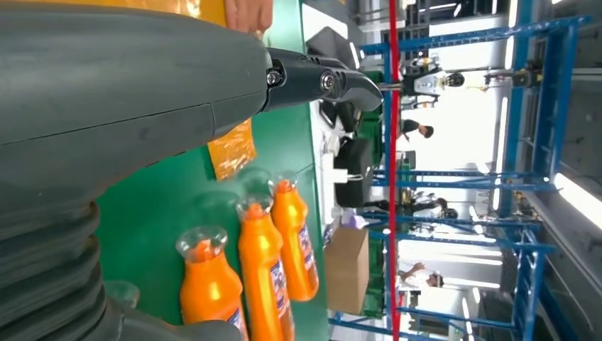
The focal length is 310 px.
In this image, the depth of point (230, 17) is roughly 45 cm.
